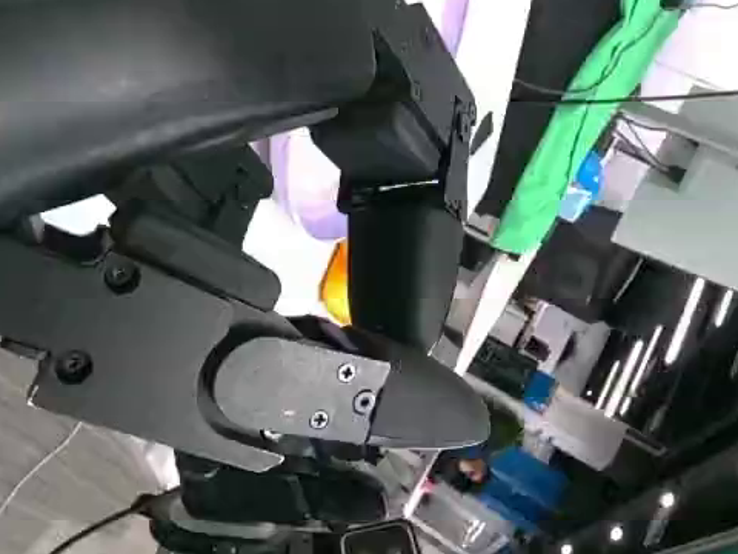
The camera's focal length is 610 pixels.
what depth is the spot at pixel (638, 527) at The depth is 12.6ft.
Estimate depth: the spot at pixel (655, 316). Its depth is about 6.2ft.
Tell me the distance from the camera to the spot at pixel (509, 490). 14.9ft from the camera.
how far between the spot at pixel (638, 527) and the spot at pixel (3, 459) That's roughly 12.3ft.
At what distance from the camera does the spot at pixel (501, 468) appear? It's about 15.1ft away.
Depth ordering question: the spot at pixel (3, 459) in front of the spot at pixel (578, 336) relative to the camera? Answer yes or no. Yes.
how far away is the spot at pixel (320, 183) from the camera in this shot Approximately 1.2ft.
Any idea how far the spot at pixel (501, 468) is from the spot at pixel (509, 490)? 0.5ft or so.
